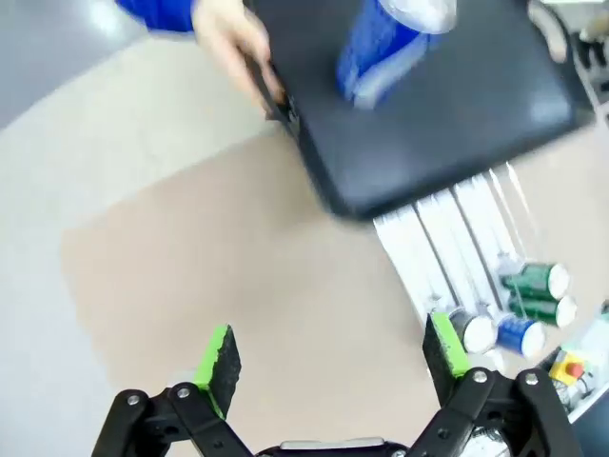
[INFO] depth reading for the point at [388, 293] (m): 0.51
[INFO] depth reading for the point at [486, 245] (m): 0.52
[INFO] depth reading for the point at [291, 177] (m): 0.51
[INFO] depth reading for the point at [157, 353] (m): 0.48
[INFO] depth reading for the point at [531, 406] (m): 0.07
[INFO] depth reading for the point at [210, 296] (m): 0.49
